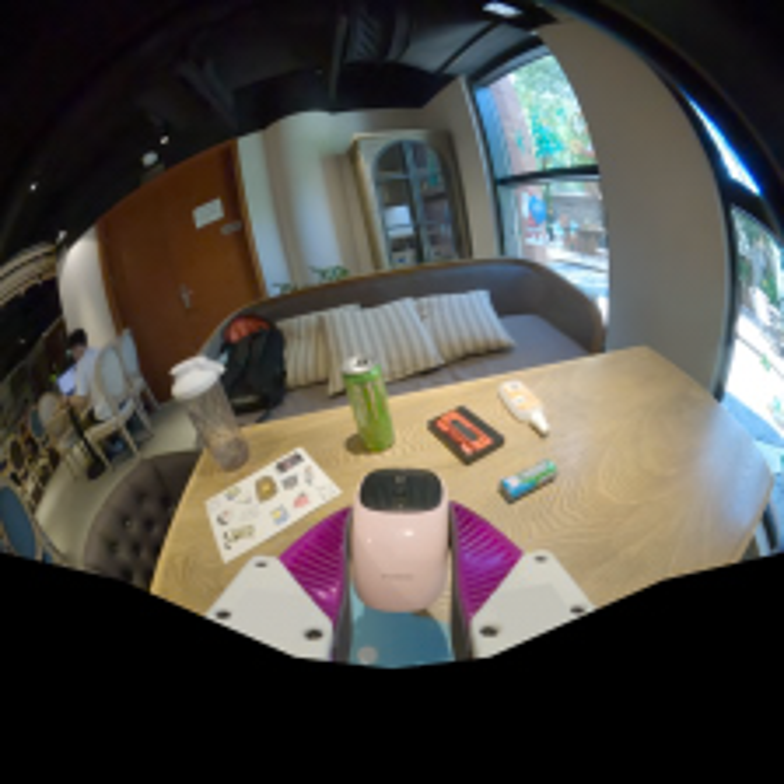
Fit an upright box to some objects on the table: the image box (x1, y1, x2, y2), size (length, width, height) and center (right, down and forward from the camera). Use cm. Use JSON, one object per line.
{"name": "teal battery", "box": [500, 458, 556, 500], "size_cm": [8.7, 2.7, 2.3], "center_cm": [18.8, 12.2, 37.3]}
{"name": "black orange cassette tape", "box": [427, 406, 504, 466], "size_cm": [11.3, 7.7, 1.8], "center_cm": [11.9, 7.0, 48.8]}

